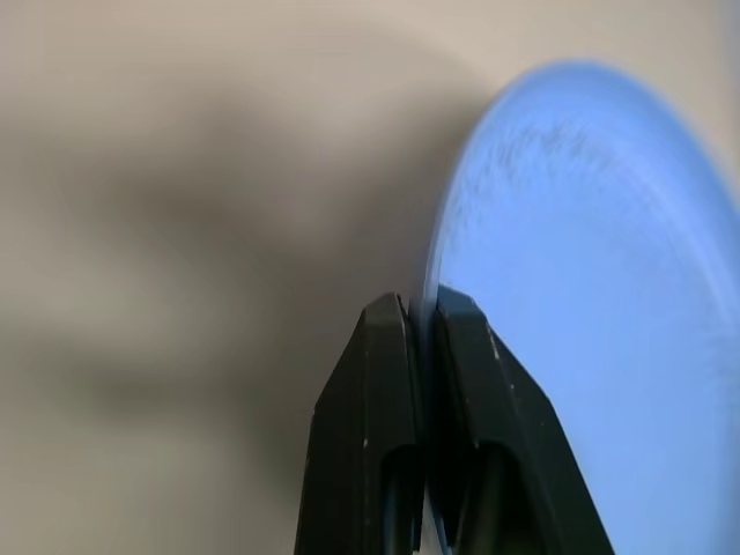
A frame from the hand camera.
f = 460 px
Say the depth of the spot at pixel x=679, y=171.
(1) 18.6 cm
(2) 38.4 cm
(1)
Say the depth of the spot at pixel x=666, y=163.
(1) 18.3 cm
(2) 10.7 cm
(1)
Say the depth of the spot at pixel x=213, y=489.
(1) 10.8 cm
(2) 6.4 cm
(1)
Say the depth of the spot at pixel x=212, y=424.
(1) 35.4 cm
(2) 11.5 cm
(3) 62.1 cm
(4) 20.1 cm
(2)
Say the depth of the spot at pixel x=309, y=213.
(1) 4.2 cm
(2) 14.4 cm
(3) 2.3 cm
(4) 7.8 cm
(2)
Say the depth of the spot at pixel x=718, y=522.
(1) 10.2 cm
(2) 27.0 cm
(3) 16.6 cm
(3)
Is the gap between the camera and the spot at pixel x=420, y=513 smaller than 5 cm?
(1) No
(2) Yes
(1)
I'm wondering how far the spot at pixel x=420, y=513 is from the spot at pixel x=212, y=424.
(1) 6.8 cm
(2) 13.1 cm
(1)
